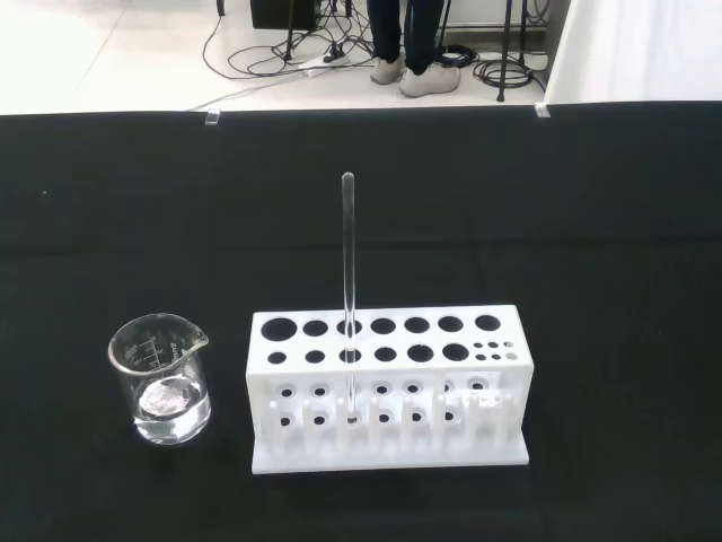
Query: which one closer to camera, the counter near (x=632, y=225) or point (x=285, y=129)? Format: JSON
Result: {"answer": "counter near (x=632, y=225)"}
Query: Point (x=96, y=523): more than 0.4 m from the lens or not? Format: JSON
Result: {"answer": true}
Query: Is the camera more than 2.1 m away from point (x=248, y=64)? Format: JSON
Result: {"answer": true}
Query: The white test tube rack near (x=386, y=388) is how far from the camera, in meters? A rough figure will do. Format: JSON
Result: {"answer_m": 0.6}
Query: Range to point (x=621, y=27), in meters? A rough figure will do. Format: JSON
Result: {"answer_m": 1.6}
